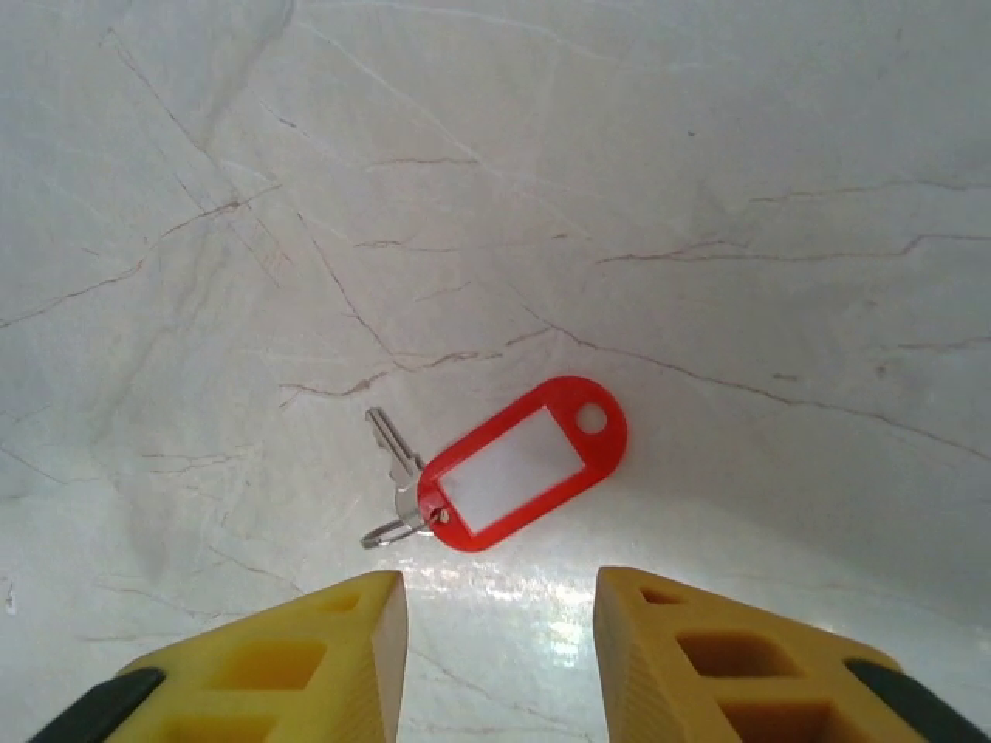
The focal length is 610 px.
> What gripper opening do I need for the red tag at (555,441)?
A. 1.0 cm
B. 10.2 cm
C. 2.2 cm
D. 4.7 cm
C
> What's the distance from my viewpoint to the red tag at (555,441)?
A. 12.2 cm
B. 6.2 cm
A
